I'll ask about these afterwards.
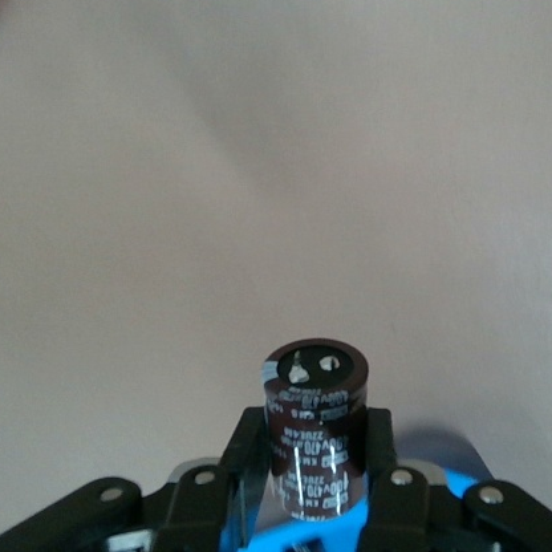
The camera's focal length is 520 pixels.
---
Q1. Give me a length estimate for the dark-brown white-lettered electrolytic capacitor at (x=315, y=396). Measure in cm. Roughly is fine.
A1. 5 centimetres

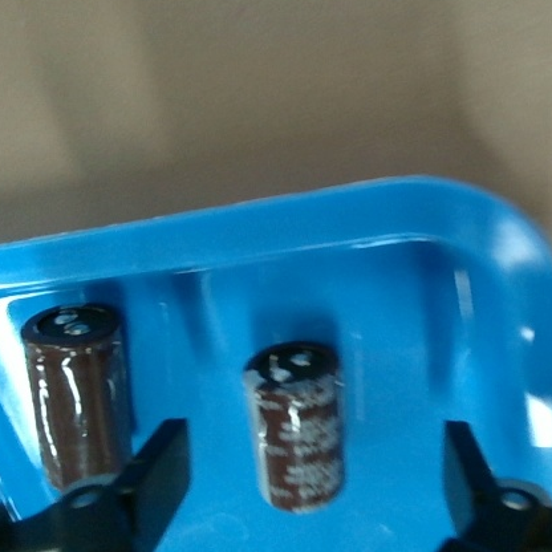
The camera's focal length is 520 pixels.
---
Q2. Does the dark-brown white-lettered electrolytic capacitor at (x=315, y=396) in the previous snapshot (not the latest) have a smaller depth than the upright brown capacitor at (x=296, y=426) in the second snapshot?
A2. yes

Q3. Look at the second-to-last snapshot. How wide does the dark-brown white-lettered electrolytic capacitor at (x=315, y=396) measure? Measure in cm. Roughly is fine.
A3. 3 centimetres

